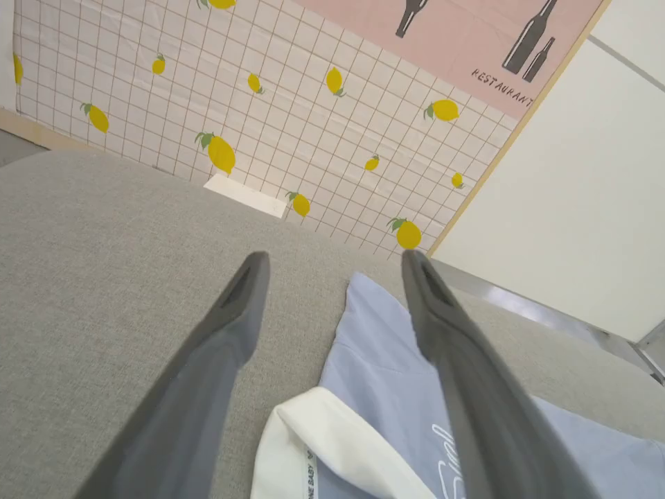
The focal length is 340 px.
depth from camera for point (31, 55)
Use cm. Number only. 80.0
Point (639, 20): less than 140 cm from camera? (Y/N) Y
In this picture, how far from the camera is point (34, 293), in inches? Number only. 9.4
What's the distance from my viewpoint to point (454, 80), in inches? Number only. 31.6
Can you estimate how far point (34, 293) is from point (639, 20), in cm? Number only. 139.4
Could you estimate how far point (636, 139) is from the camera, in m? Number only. 1.029
